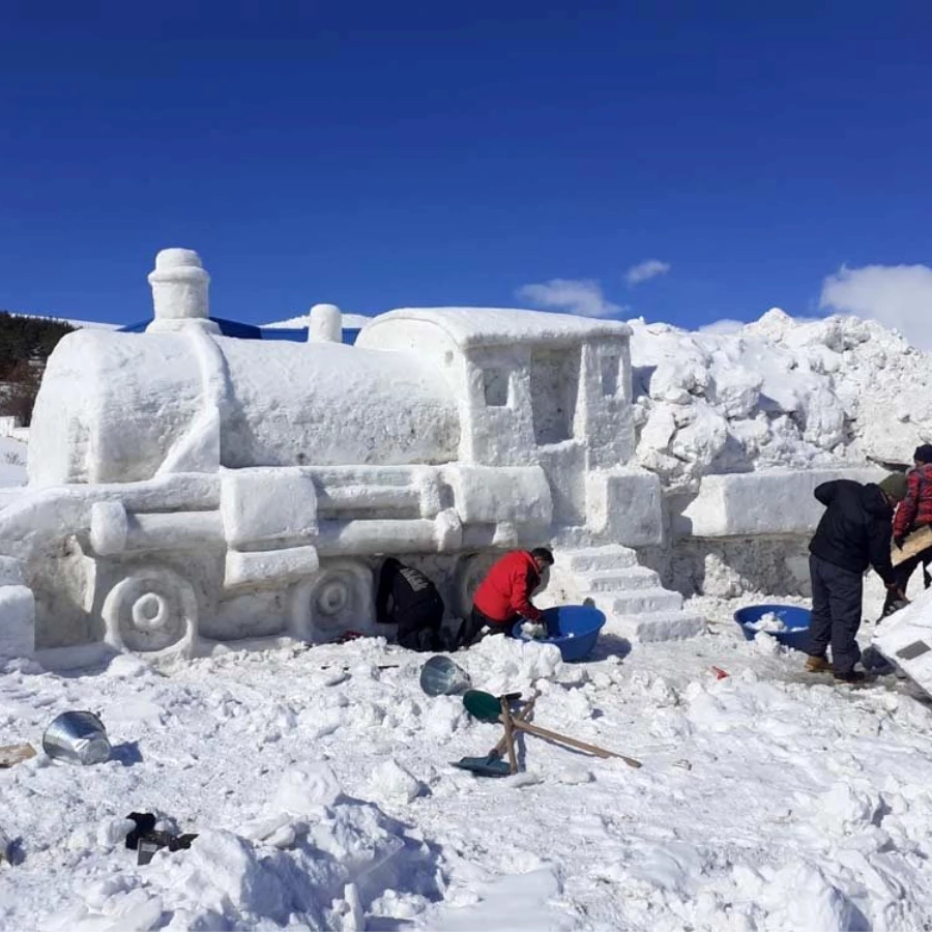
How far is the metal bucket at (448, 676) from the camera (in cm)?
446.1
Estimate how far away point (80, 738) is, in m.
3.518
